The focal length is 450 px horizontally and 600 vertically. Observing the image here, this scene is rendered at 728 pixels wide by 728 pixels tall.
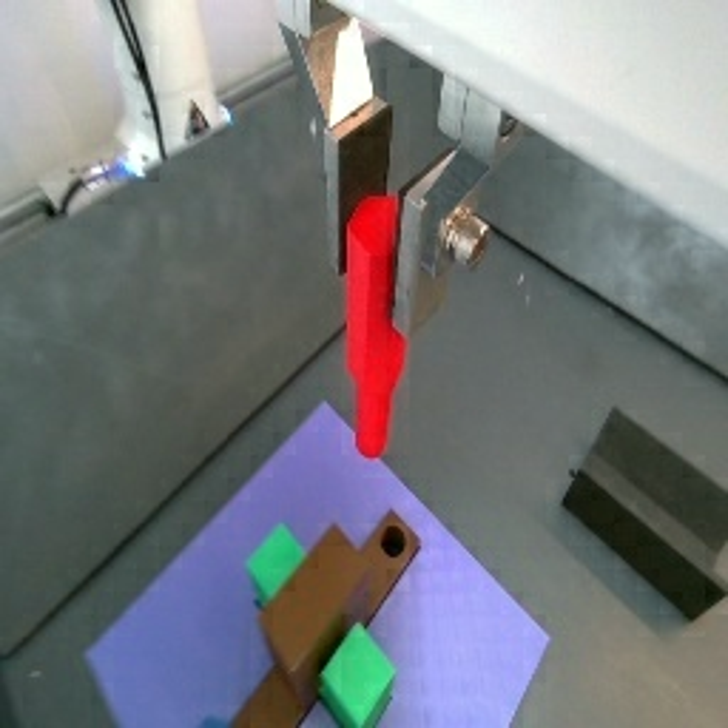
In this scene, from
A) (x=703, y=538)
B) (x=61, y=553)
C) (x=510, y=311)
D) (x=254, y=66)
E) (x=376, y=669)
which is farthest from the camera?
(x=254, y=66)

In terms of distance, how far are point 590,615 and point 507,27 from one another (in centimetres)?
40.0

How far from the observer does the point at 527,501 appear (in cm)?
42.2

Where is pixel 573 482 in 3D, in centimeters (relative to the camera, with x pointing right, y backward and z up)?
(19.7, -40.1, -7.8)

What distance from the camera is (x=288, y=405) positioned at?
47.9 centimetres

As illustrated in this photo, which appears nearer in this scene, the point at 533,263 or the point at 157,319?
the point at 157,319

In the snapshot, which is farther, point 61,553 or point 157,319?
point 157,319

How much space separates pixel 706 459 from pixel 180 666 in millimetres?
501

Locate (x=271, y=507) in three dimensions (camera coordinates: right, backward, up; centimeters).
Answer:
(-6.8, -36.0, -8.5)

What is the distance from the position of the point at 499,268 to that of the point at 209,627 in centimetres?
46.9

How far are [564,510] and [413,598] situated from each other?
18.3 centimetres

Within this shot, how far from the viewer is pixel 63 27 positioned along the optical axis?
2.373 ft

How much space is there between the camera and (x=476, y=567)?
1.100ft

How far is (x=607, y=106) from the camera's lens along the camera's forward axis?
5.9cm

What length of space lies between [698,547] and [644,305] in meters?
0.229

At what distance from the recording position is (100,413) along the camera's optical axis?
38.8cm

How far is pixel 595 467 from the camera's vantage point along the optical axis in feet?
1.416

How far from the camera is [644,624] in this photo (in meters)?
0.366

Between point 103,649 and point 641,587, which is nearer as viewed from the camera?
point 103,649

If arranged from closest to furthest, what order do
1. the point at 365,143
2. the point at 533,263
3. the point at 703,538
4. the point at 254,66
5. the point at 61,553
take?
1. the point at 365,143
2. the point at 61,553
3. the point at 703,538
4. the point at 533,263
5. the point at 254,66

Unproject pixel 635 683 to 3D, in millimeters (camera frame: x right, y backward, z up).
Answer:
(218, -343, -185)

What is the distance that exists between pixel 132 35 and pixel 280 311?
10.56 inches

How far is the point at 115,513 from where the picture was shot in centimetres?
39.2
